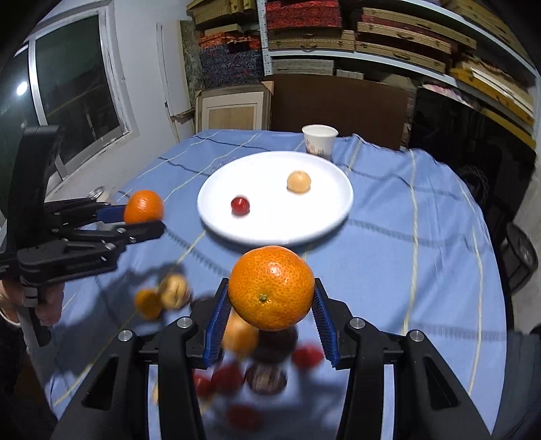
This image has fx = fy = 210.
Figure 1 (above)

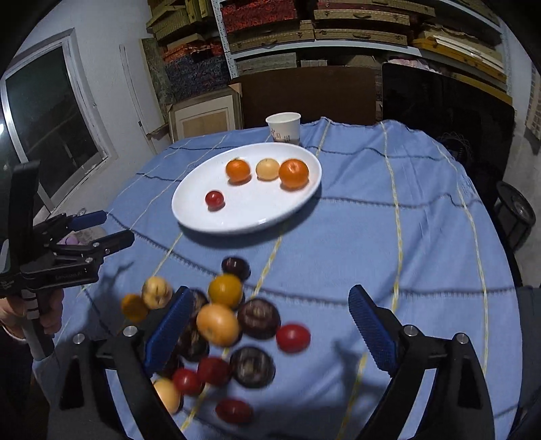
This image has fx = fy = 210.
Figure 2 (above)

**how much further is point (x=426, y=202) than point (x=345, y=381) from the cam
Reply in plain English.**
12.0 cm behind.

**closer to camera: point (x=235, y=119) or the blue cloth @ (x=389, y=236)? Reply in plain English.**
The blue cloth @ (x=389, y=236) is nearer the lens.

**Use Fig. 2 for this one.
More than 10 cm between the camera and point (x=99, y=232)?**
yes

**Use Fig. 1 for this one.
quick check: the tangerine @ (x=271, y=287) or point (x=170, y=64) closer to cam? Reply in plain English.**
It looks like the tangerine @ (x=271, y=287) is nearer.

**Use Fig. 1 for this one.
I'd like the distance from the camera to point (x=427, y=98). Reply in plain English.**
Around 68.3 cm.

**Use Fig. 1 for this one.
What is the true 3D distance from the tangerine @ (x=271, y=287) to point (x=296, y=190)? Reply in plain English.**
It comes to 28.2 cm.

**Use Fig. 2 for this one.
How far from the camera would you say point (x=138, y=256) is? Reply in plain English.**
30.1 cm, roughly.

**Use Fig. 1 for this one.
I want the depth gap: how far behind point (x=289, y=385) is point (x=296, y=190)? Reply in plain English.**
Point (x=296, y=190) sits 19.2 cm further back.

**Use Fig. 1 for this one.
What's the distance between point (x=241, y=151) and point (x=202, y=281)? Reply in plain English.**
~39.1 cm

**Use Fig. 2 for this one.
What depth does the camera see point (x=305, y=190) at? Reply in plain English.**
Approximately 32.0 cm.

